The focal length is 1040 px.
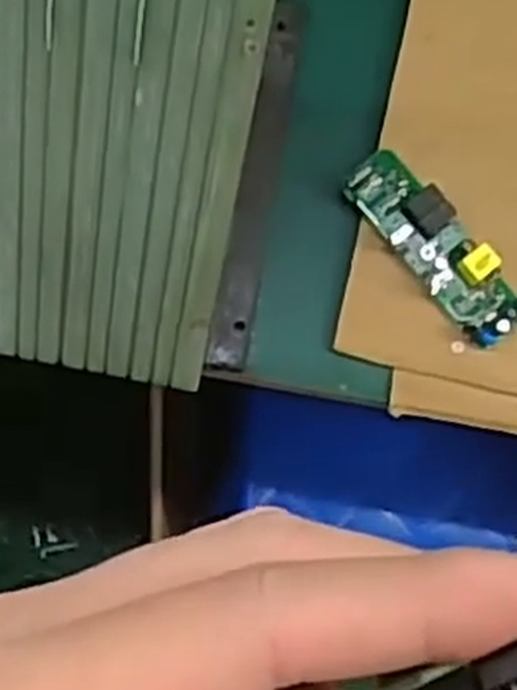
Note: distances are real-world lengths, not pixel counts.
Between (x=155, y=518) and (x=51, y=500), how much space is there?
34.4 centimetres

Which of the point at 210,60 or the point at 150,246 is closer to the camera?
the point at 210,60

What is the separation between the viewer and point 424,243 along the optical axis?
0.541 meters

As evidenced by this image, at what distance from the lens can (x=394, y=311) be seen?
1.798 feet

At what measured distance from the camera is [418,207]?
53.7 cm

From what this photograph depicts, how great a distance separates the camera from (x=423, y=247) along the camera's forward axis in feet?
1.775

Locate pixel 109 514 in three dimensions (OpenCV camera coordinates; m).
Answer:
(-0.175, 0.198, 1.195)

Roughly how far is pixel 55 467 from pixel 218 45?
86.1 centimetres

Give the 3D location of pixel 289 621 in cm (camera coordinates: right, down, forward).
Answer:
(0.4, 3.2, 11.8)

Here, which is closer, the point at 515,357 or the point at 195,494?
the point at 515,357

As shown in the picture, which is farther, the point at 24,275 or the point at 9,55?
the point at 24,275

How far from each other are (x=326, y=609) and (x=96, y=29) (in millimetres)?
341

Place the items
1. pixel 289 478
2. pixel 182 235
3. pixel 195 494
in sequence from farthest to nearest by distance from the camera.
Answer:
pixel 195 494
pixel 289 478
pixel 182 235

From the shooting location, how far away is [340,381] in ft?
1.793

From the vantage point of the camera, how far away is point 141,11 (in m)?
0.408

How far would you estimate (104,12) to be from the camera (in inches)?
16.13

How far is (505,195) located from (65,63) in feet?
0.841

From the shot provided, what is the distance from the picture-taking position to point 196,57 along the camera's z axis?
0.418 metres

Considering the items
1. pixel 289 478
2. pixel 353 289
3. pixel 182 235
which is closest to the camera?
pixel 182 235

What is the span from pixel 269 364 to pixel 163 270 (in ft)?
0.298

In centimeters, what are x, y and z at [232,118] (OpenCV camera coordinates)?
(-1.1, -9.3, 43.5)

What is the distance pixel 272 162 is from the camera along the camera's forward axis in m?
0.553

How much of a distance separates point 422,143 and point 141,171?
0.193 m
